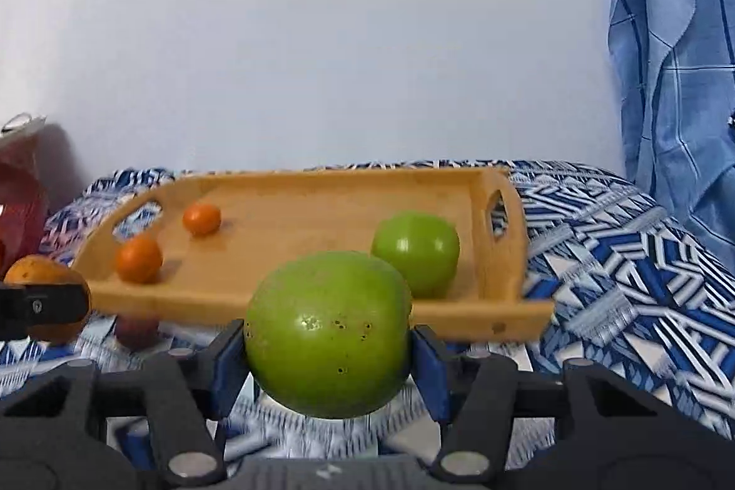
(1) A robot computes the horizontal offset from the green apple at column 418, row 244 to the orange at column 140, row 258 in image pixels, with x increasing rightward. Is that offset positive or negative?
[a] positive
[b] negative
Solution: [b]
(2) Under the convention that brightness falls off with distance from the lens in a depth image, which object shows up more brightly, the large green fruit at column 328, row 320 or the orange at column 140, row 258?
[a] the large green fruit
[b] the orange
Solution: [a]
(3) If a printer prints this photo starting from its top edge, which of the green apple or the large green fruit at column 328, row 320 gets printed first?
[a] the green apple
[b] the large green fruit
Solution: [a]
(4) With the photo rotated by two full turns, is the green apple to the left or right of the orange at column 140, row 258?
[a] right
[b] left
Solution: [a]
